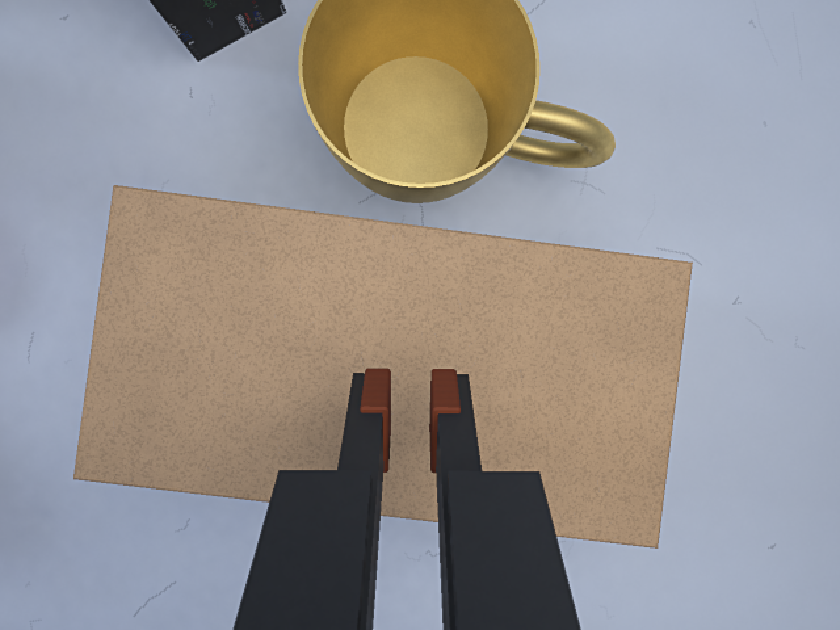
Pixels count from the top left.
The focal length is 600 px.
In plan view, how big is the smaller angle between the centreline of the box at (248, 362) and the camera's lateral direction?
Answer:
7 degrees
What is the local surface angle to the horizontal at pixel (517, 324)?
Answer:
0 degrees
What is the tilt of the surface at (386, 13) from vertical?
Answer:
7 degrees
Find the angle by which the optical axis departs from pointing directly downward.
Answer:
2 degrees
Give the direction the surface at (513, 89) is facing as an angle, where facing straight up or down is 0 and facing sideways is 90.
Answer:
84 degrees
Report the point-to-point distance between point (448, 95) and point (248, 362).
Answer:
15 centimeters
